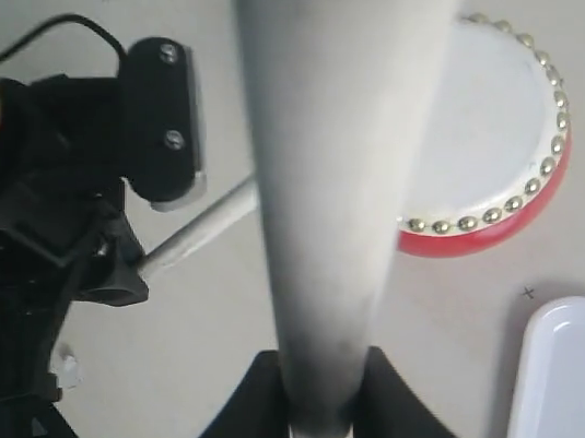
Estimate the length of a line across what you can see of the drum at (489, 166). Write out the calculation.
Actual size ≈ 12.2 cm
Edge pixels: (464, 254), (528, 35)
Apparent size = sqrt((528 - 464)^2 + (254 - 35)^2) = 228 px
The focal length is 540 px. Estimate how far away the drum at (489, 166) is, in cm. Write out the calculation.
Depth = focal length * actual size / apparent size = 540 * 12.2 / 228 = 28.9 cm
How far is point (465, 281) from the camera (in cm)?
37.3
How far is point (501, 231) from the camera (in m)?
0.30
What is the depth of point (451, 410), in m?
0.36
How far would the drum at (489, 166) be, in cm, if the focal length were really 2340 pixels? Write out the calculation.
Depth = focal length * actual size / apparent size = 2340 * 12.2 / 228 = 125.2 cm
